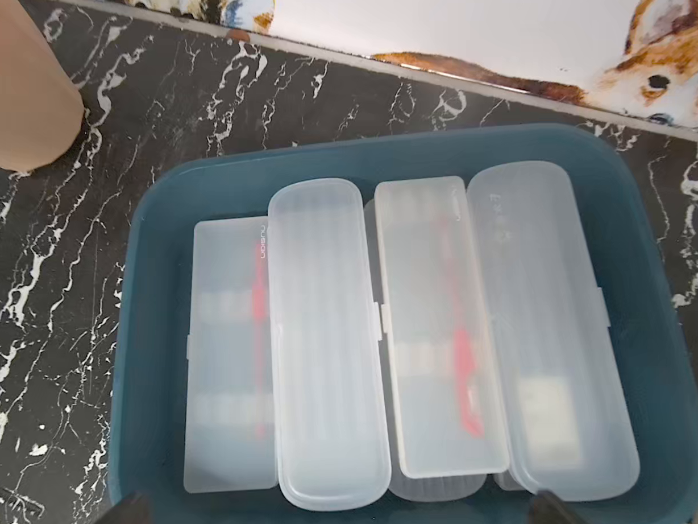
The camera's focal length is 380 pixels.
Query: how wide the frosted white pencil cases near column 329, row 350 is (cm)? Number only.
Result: 7.5
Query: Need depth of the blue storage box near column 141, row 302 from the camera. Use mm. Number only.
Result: 269
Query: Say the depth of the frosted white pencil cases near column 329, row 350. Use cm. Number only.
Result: 27.0
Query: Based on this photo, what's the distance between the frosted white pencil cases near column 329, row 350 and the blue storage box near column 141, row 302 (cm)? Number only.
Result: 13.6
